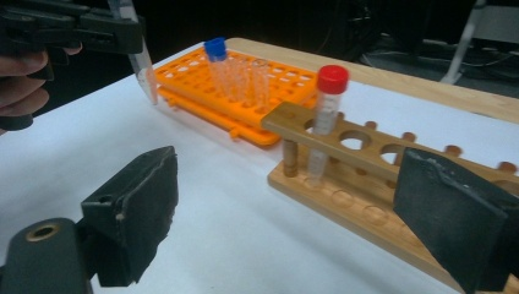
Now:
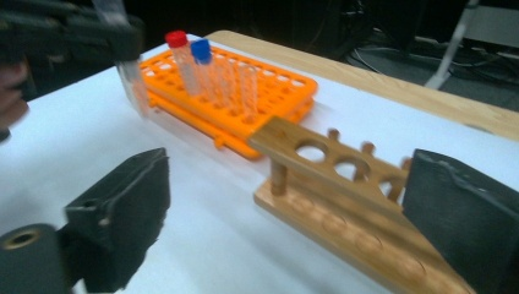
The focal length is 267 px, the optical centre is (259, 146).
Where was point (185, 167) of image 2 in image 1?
[203, 156]
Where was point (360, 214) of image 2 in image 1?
[367, 190]
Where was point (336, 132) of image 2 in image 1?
[341, 114]
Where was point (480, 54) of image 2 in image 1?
[492, 54]
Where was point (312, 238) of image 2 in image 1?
[323, 213]
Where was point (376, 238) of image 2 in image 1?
[382, 210]
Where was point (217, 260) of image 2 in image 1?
[235, 234]
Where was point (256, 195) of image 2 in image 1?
[270, 177]
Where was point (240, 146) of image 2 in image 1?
[254, 135]
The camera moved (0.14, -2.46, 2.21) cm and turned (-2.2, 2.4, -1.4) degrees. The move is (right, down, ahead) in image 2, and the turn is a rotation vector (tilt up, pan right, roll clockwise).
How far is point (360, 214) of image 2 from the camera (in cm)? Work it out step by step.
Same point in image 1: (367, 190)
Lens distortion: small
Without the rotation = (367, 190) rotated by (2.2, -2.4, 1.4) degrees = (353, 181)
Disparity in y = 181 − 214 = -33 px
Pixels from centre = 181 − 146 = 35 px
Depth = (focal length × move down − pixels from centre × move ahead) ÷ disparity = (267 × (-2.46) − 35 × 2.21) ÷ (-33) = (-656.82 − 77.35) ÷ (-33) = -734.17 ÷ (-33) = 22.2 cm
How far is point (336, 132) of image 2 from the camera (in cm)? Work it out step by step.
Same point in image 1: (341, 114)
Lens distortion: small
Without the rotation = (341, 114) rotated by (2.2, -2.4, 1.4) degrees = (330, 106)
Disparity in y = 106 − 132 = -26 px
Pixels from centre = 106 − 146 = -40 px
Depth = (focal length × move down − pixels from centre × move ahead) ÷ disparity = (267 × (-2.46) − (-40) × 2.21) ÷ (-26) = (-656.82 − (-88.4)) ÷ (-26) = -568.42 ÷ (-26) = 21.9 cm
